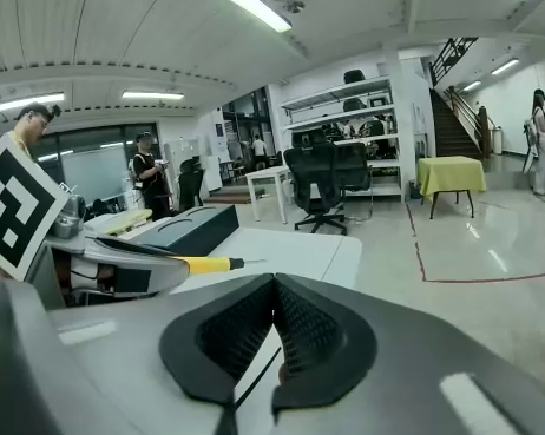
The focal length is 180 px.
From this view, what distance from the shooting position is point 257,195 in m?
4.176

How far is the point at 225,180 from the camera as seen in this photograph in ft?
17.483

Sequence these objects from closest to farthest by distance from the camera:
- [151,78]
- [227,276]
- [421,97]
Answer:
[227,276] < [151,78] < [421,97]

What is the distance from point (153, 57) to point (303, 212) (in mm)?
3418

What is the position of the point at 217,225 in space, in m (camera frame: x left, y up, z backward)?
(0.128, -0.021, -0.411)

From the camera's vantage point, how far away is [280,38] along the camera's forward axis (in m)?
1.782

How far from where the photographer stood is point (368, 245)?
5.275ft

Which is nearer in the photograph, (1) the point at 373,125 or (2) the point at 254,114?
(1) the point at 373,125

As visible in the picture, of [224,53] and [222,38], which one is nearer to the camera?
[222,38]

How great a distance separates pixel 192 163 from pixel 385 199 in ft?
9.734

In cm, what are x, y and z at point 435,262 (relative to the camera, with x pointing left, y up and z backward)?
(-129.3, -40.8, -112.5)

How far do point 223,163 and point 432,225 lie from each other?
5165 millimetres

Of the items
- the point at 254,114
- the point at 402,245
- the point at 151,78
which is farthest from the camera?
the point at 254,114

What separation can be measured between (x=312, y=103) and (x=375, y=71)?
4788 mm

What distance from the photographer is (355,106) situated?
2.217 metres

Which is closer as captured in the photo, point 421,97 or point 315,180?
point 315,180

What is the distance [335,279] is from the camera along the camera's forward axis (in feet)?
0.791

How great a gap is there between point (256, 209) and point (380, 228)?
1.733 metres

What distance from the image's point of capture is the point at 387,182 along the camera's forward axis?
2.701 m

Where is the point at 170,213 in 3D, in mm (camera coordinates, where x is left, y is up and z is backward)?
(1473, 19, -2393)

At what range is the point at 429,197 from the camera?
163.7cm

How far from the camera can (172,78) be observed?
7.760 feet

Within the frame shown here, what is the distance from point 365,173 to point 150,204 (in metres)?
2.892
